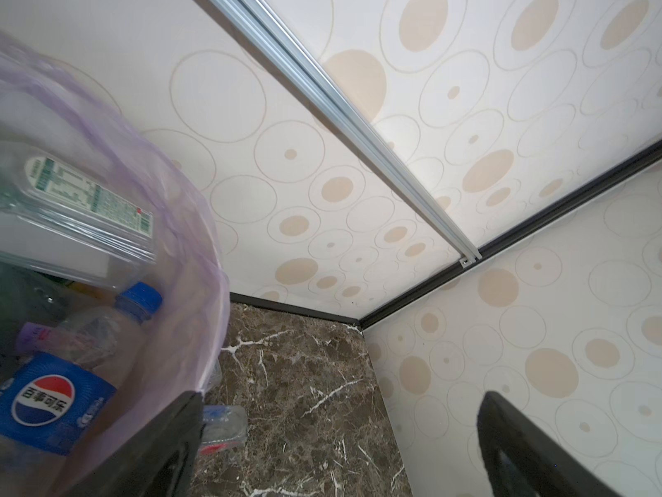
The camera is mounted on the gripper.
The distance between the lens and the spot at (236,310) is 0.599 meters.
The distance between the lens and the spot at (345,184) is 0.491 meters.
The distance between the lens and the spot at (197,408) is 0.092 meters.
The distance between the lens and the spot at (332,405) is 0.662 meters.
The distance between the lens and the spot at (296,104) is 0.359 meters.
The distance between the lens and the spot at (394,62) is 0.342 meters.
